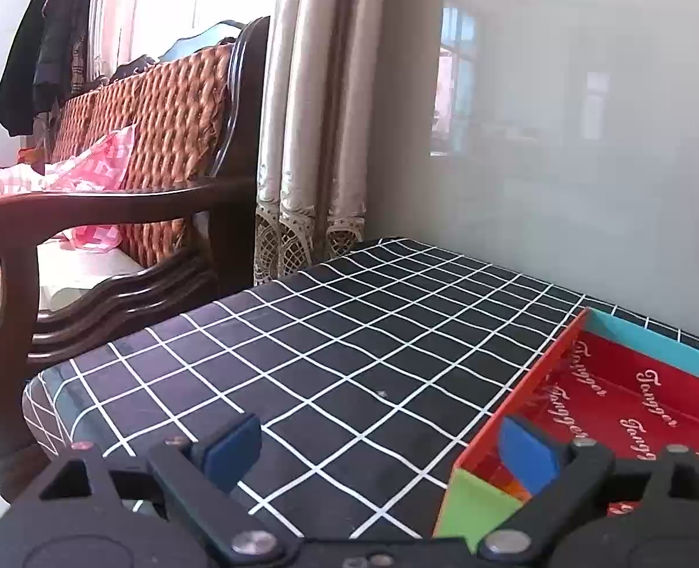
Input: Depth comparison between the spot at pixel <228, 416> and the spot at pixel <370, 66>: which is farther?
Output: spot at pixel <370, 66>
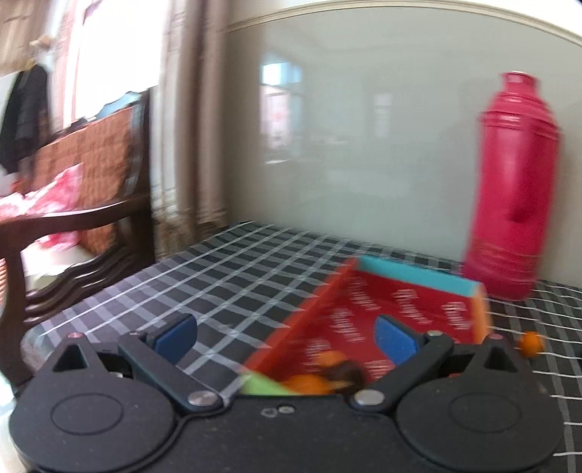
Input: Depth comparison between the spot at pixel <231, 348> and the spot at pixel <73, 120>: which is farther?
Output: spot at pixel <73, 120>
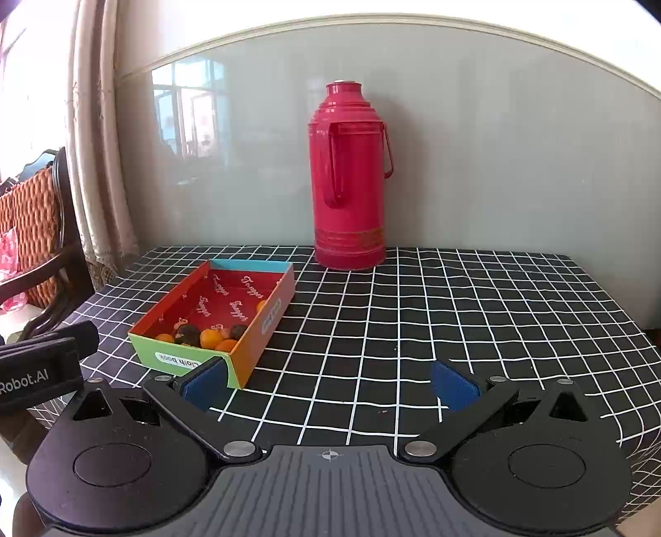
Input: Depth comparison between the spot at pixel <200, 83> and the spot at pixel <520, 510>: which is farther?
Output: spot at pixel <200, 83>
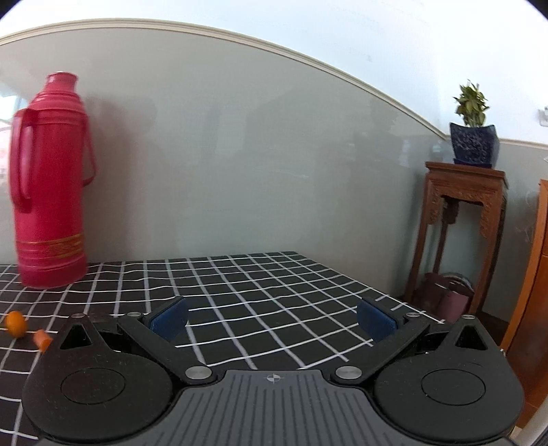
Input: Depth comparison between the spot at pixel <209, 283> and the spot at pixel <300, 175>: which is farther?
Output: spot at pixel <300, 175>
